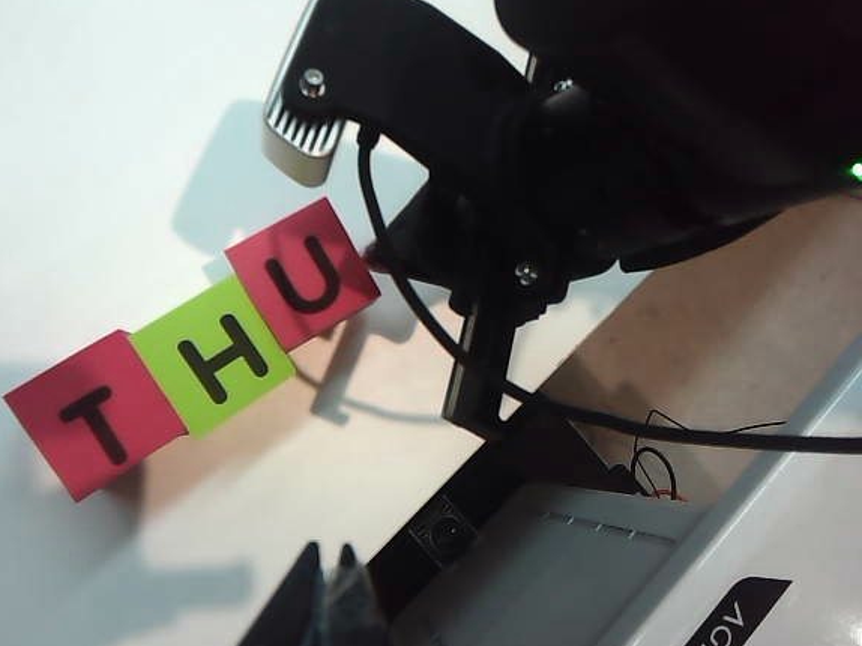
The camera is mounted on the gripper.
Input: 0.1 metres wide hole, the green block at pixel (209, 352) pass or not
Answer in JSON.
Output: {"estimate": true}
